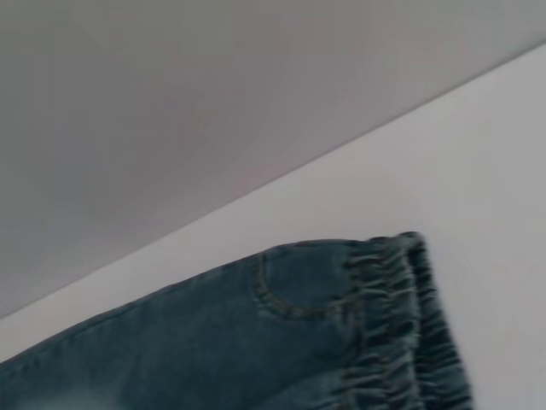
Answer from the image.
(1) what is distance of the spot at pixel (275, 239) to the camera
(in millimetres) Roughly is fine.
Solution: approx. 512 millimetres
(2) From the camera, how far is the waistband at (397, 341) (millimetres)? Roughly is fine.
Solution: approx. 359 millimetres
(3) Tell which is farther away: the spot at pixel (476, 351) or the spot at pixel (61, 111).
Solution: the spot at pixel (61, 111)
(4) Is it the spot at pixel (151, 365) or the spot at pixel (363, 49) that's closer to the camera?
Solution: the spot at pixel (363, 49)
